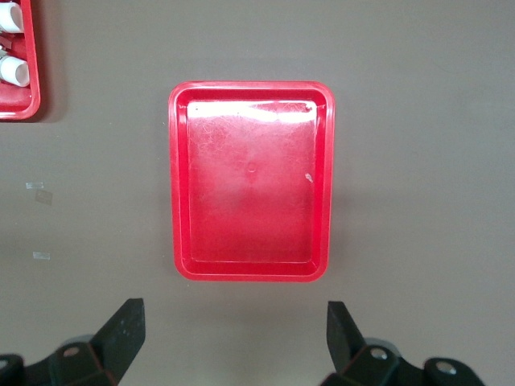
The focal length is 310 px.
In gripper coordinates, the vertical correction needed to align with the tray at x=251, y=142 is 10 centimeters up.
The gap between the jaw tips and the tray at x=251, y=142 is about 39 centimeters.
